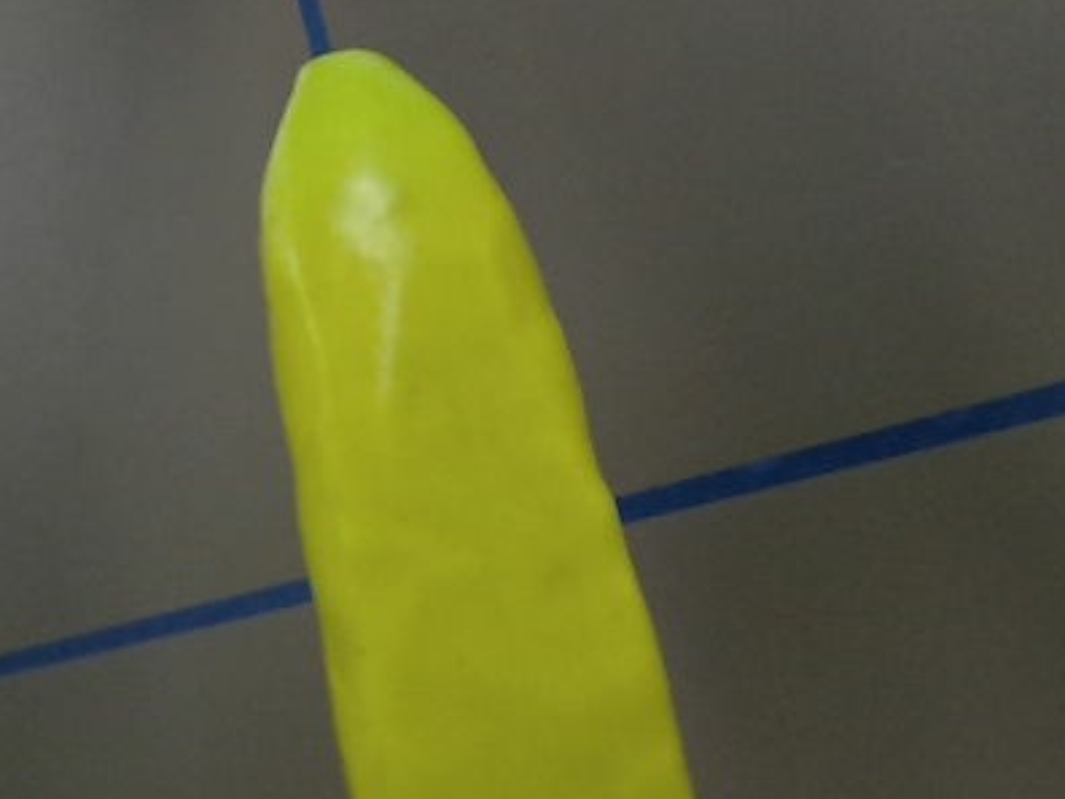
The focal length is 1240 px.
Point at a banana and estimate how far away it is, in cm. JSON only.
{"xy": [504, 716], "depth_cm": 12.8}
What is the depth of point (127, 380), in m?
0.568
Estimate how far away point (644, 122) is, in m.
0.467
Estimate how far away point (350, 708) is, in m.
0.132
